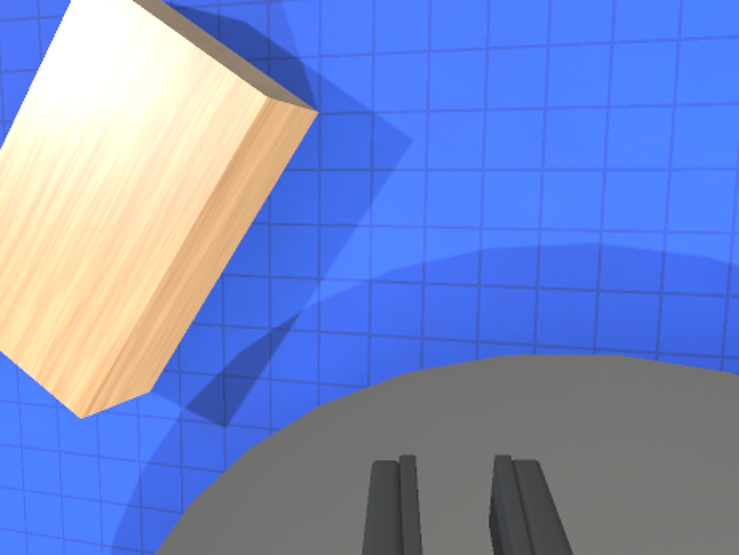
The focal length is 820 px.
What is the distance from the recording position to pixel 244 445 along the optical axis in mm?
222

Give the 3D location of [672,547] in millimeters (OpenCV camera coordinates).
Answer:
(68, 61, 184)

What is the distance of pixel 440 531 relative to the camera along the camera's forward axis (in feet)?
0.652

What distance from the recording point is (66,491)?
0.241 metres

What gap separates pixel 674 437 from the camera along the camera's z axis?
17.7cm

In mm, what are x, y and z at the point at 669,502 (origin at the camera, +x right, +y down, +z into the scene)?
(66, 50, 181)

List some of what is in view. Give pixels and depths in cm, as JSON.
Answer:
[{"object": "block", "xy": [117, 196], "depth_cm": 19.1}]

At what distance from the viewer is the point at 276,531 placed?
20.7 cm

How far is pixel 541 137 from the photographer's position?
193 millimetres

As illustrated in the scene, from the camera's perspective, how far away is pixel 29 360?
202 millimetres

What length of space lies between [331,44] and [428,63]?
25 mm

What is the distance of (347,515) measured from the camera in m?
0.203
